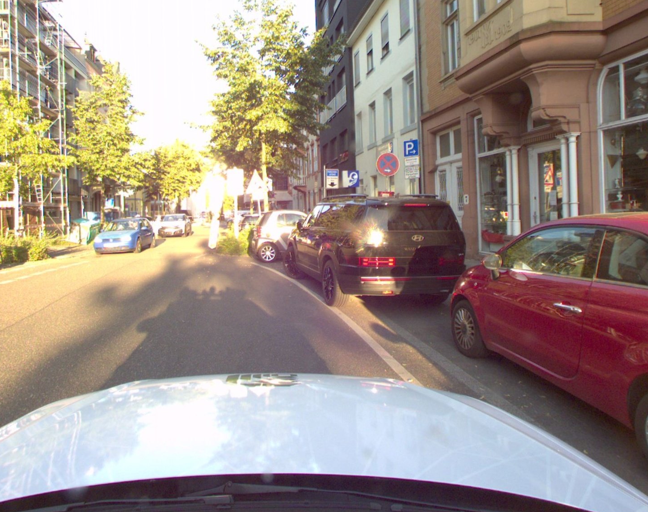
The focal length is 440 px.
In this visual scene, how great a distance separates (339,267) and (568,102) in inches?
215

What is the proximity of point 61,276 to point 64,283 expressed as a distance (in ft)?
5.34

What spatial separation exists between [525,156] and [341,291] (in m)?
6.01

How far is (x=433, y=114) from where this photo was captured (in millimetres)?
14189

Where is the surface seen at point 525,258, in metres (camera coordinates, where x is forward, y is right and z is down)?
(4.12, 1.69, 0.00)

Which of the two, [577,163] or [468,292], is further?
[577,163]

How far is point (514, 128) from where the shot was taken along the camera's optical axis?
10.2 m

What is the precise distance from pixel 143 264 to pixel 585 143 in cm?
1092

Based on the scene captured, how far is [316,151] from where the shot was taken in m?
33.7

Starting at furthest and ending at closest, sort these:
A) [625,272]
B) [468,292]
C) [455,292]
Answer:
[455,292], [468,292], [625,272]

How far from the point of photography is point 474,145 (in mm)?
12561

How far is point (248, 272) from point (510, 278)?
7388mm

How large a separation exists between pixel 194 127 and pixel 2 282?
10.1 m

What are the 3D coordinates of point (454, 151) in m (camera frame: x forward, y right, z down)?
(14.01, 3.87, -3.24)

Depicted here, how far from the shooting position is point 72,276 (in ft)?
33.5

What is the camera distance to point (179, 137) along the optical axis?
67.9m

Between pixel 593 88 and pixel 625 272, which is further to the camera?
pixel 593 88

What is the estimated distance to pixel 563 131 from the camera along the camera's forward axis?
872 cm

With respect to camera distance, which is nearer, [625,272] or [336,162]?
[625,272]

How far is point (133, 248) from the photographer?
53.1 ft

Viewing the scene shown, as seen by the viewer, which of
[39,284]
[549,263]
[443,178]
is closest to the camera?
[549,263]

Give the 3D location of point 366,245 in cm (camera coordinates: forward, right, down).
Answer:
(624, 52, -16)

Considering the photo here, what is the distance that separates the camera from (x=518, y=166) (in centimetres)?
1035
